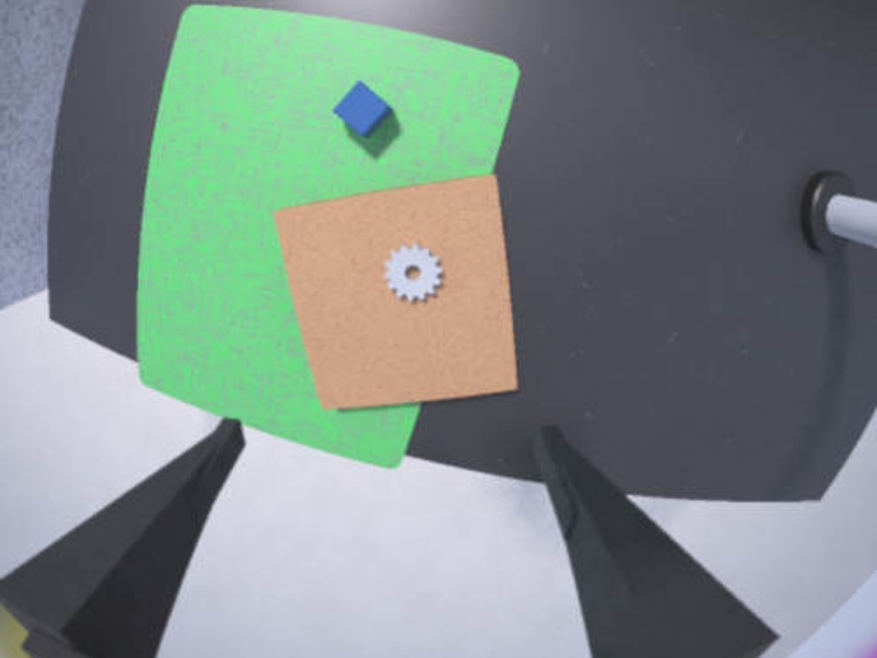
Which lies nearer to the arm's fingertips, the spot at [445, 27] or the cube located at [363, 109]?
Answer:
The cube located at [363, 109]
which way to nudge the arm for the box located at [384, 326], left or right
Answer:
Left
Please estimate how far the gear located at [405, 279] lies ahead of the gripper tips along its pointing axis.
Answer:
7.9 inches
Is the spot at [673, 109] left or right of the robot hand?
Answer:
Right
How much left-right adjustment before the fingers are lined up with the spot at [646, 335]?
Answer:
Right: 8.7 inches
